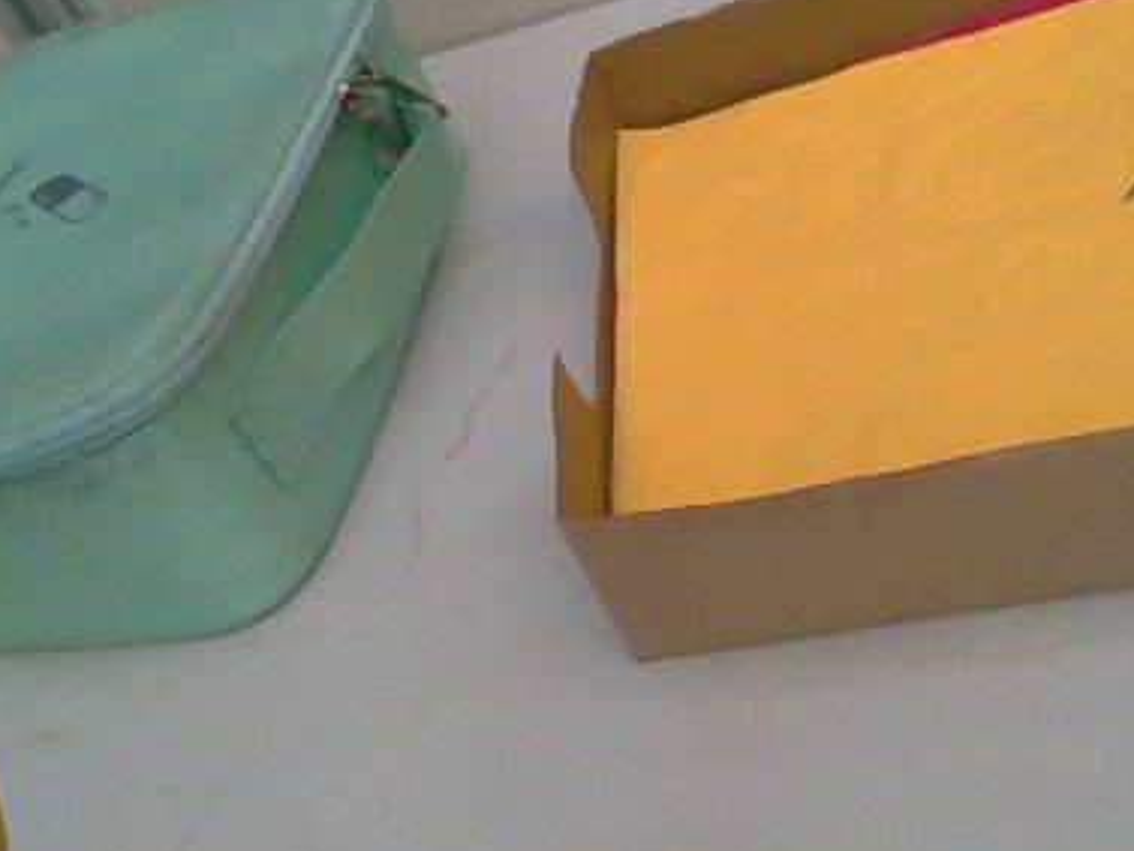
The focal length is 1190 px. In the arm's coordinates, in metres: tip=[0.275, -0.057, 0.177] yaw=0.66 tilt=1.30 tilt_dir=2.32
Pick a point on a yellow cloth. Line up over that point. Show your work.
Yellow cloth: at (1090, 215)
Spot straight below the gripper: below the picture
Gap right in the picture ≈ 0.101 m
Gap up in the picture ≈ 0.219 m
Picture right, in the arm's axes = (cos(yaw), sin(yaw)) = (cos(0.66), sin(0.66)) = (0.790, 0.613)
Picture up, in the arm's axes = (-sin(yaw), cos(yaw)) = (-0.613, 0.790)
Move = gap right × picture right + gap up × picture up = 0.101 × (0.790, 0.613) + 0.219 × (-0.613, 0.790) = (-0.054, 0.235) m
Goal = tip + move = (0.275, -0.057) + (-0.054, 0.235) = (0.221, 0.178) m
Length of the move = √((-0.054)² + 0.235²) = 0.241 m
Already lined up (within 0.02 m)? 0.241 ≥ 0.02, so no
